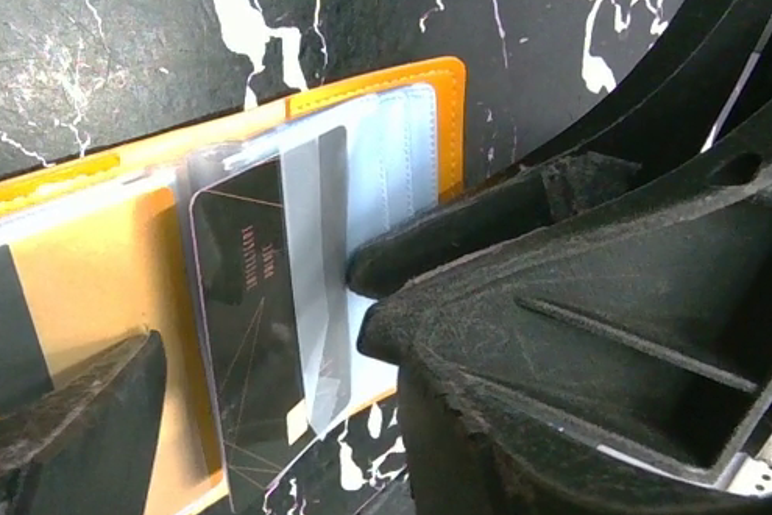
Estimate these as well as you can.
1. In 3D, how far are the fingertips from the thin credit card at (x=240, y=244), in cm? Tell me briefly.
My estimate: 2.7 cm.
